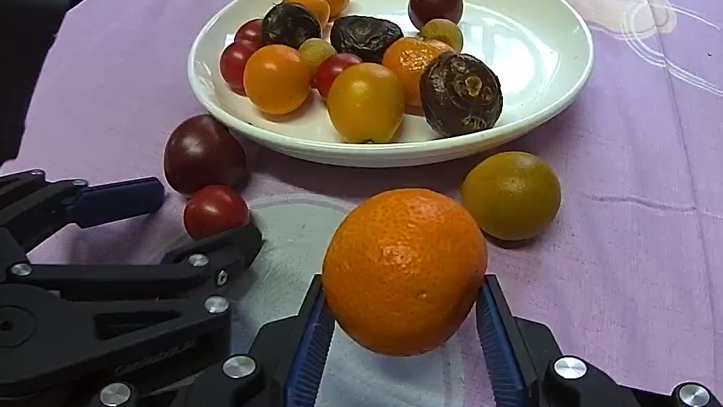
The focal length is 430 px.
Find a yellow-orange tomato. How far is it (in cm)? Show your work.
Location: (278, 79)
Opposite edges: (251, 101), (301, 58)
Size in pixels = sqrt((301 - 251)**2 + (101 - 58)**2) = 66 px
Actual size ~ 3.5 cm
Depth = focal length * actual size / size in pixels = 430 * 3.5 / 66 = 22.8 cm
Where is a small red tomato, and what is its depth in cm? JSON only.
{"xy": [216, 208], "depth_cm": 16.7}
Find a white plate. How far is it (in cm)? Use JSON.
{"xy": [514, 22], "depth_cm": 29.6}
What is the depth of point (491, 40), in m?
0.283
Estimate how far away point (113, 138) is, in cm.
23.1
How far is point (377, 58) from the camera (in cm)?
24.7
